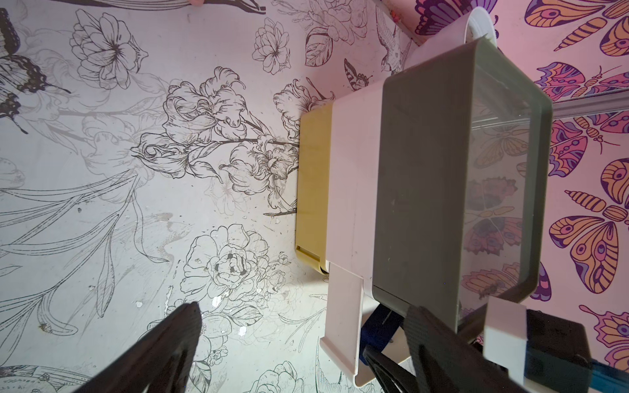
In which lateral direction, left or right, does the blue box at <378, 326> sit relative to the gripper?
right
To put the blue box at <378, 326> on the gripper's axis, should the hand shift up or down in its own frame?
down
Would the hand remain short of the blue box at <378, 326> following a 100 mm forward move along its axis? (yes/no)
no
